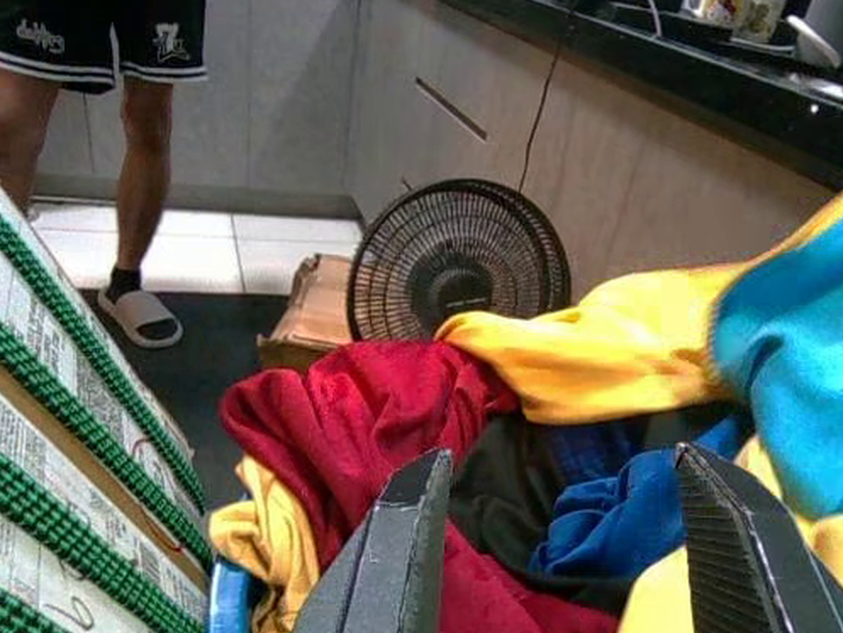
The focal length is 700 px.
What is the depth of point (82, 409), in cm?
23.0
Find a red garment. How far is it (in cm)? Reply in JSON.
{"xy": [375, 404], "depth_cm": 33.1}
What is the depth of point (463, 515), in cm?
32.2
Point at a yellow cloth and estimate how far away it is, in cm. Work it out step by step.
Position in the image: (262, 532)
Edge pixels: (236, 563), (311, 534)
Size in the image = sqrt((311 - 236)**2 + (563 - 534)**2) = 80 px
Physical size ~ 2.9 cm
Distance = focal length * physical size / size in the image = 700 * 2.9 / 80 = 25.4 cm
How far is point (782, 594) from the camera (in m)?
0.07
